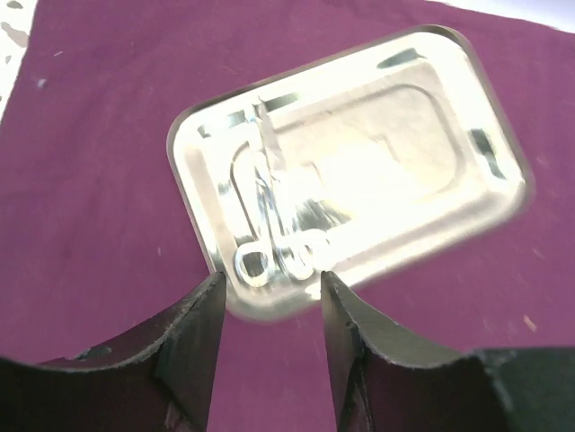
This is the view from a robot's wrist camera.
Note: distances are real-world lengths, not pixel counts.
- what is distance between the spot at (526, 320) and the spot at (544, 276)
- 36 mm
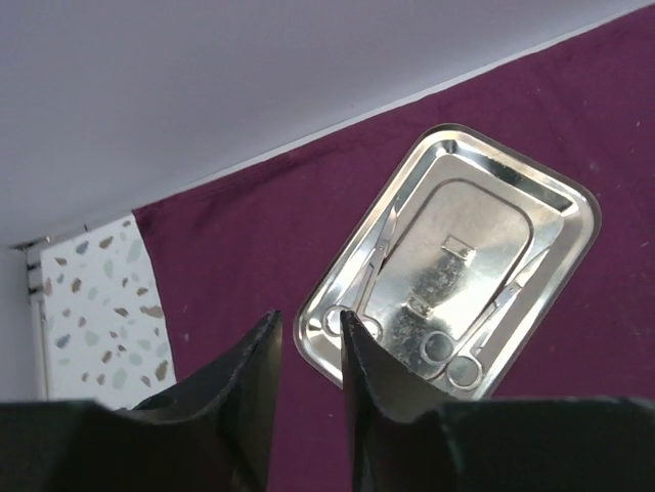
- what is distance between the spot at (33, 84) and the spot at (88, 92)
- 31 mm
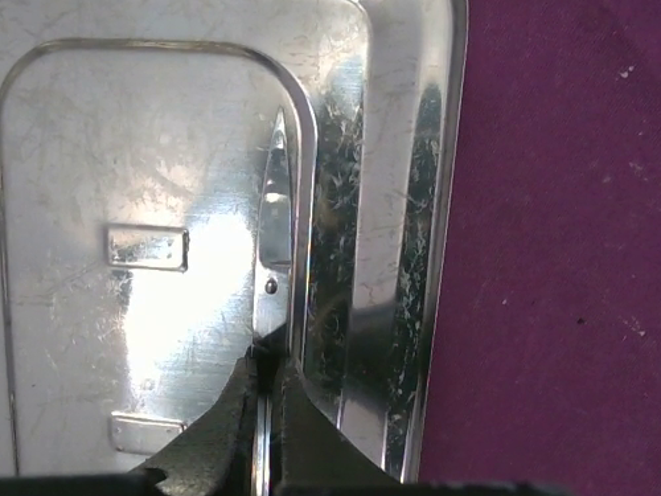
- what is distance between the spot at (32, 214) and the spot at (413, 327)
- 116 mm
